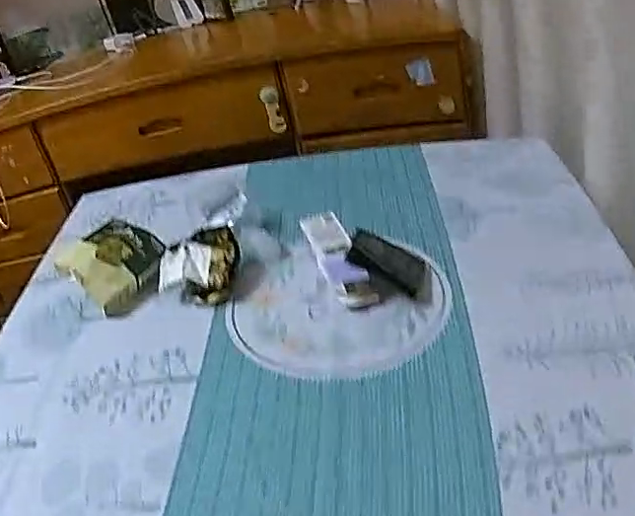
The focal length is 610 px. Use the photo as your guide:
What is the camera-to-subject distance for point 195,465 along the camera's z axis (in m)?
0.41

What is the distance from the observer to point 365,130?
1.14 m

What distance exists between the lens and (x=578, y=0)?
0.60m

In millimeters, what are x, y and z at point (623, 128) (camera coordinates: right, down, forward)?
(330, -149, 577)

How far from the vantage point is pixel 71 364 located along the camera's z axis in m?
0.52

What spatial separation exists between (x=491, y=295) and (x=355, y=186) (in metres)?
0.25

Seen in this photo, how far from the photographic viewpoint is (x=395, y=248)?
55.7 centimetres

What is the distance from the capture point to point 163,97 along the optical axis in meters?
1.09

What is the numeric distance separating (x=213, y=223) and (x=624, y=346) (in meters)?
0.43

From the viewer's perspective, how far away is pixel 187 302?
1.885 ft

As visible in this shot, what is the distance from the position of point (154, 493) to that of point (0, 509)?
129 mm

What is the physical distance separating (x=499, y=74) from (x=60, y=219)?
0.92 m

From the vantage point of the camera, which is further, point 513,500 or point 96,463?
point 96,463

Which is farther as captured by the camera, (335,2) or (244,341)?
(335,2)

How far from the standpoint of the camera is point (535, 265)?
55.4 cm

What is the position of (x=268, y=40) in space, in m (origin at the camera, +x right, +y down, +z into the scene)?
(-0.074, -0.428, 1.139)

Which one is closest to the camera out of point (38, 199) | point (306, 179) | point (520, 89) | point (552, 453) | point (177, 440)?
point (552, 453)

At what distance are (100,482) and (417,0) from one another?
1.23 meters

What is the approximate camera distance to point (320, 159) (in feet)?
2.59

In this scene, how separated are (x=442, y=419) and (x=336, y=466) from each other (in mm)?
85

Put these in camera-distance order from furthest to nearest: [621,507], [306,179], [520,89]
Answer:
1. [520,89]
2. [306,179]
3. [621,507]

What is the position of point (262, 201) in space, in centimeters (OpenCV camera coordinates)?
(-6.3, -6.7, 71.8)

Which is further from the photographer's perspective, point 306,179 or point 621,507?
point 306,179
